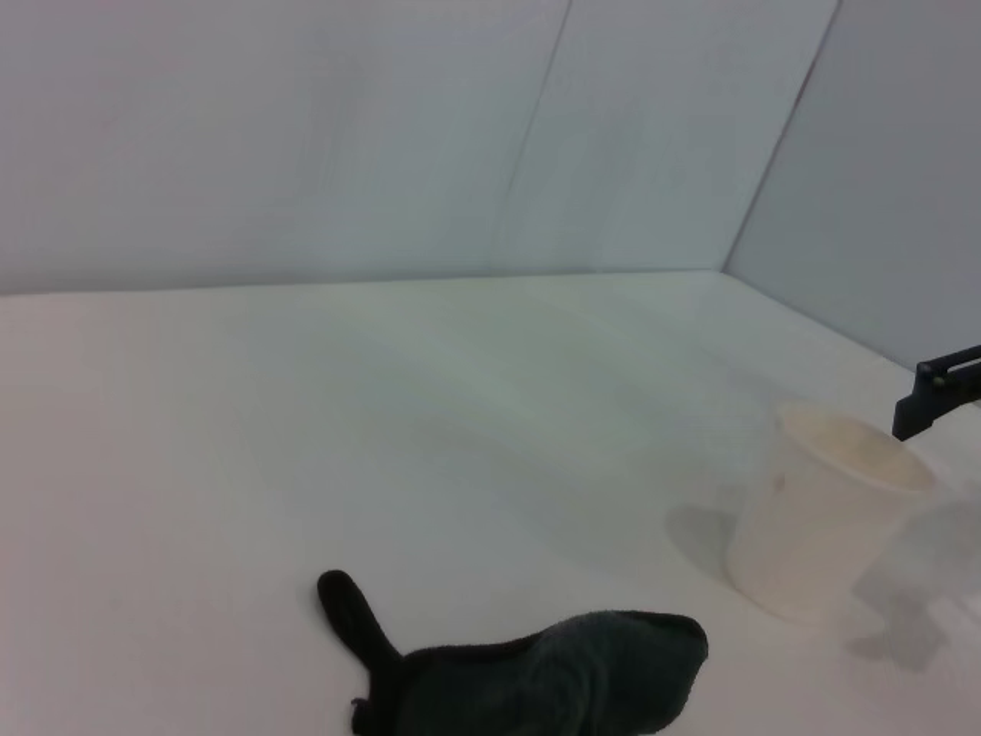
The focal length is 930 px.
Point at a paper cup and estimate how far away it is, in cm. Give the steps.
Pixel: (820, 514)
Edges: (775, 614), (870, 425)
Size in pixels = sqrt((870 - 775)**2 + (614 - 425)**2) = 212 px
Actual size ~ 9.8 cm
Distance = focal length * actual size / size in pixels = 930 * 9.8 / 212 = 43.0 cm
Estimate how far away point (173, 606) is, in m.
0.304
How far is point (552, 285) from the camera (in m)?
0.753
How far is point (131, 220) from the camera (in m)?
0.490
